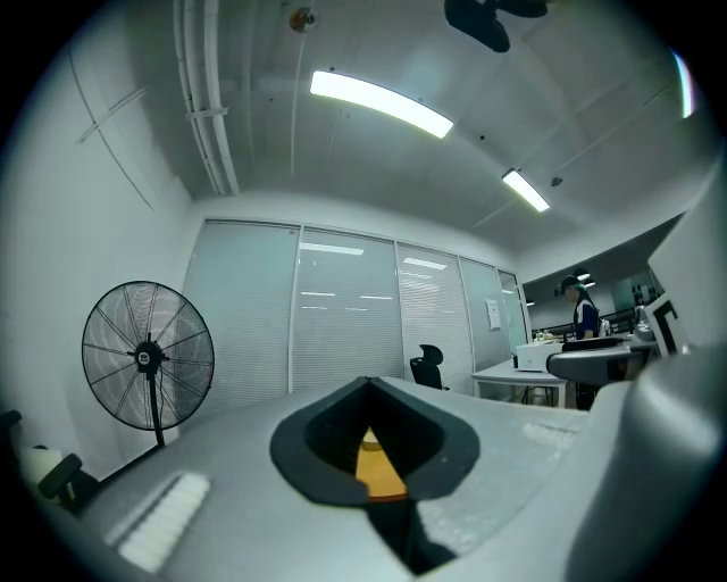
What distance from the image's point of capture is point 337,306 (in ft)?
5.121

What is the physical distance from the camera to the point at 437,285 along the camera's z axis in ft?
6.688

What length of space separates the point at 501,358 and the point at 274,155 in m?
4.386

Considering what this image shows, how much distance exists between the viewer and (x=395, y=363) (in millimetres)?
1589

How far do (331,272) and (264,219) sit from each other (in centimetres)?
88.6

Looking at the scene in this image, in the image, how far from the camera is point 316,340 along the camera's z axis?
1.417m

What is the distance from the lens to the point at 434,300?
1.951m

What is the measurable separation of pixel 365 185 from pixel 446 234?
1.381m

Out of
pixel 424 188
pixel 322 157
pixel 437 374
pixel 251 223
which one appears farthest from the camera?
pixel 424 188

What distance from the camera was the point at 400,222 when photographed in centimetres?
210.2

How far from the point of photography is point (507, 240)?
10.320 feet

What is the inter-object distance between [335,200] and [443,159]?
164.0 centimetres

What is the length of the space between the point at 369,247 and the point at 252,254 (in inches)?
47.03

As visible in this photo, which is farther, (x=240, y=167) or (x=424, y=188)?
(x=424, y=188)

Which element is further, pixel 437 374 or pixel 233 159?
pixel 233 159

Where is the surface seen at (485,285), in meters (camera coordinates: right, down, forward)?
(1.914, -0.124, 2.407)

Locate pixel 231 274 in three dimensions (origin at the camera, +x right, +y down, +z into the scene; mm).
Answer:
(-1205, -173, 1310)

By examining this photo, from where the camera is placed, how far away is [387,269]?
1.846 meters

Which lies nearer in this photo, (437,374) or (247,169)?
(437,374)

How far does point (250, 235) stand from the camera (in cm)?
145.6

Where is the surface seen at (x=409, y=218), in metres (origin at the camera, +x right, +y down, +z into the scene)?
(0.598, -1.015, 2.176)

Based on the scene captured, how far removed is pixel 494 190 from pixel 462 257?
56.62 inches

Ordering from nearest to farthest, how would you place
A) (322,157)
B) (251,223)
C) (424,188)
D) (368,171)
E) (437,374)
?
1. (437,374)
2. (251,223)
3. (322,157)
4. (368,171)
5. (424,188)
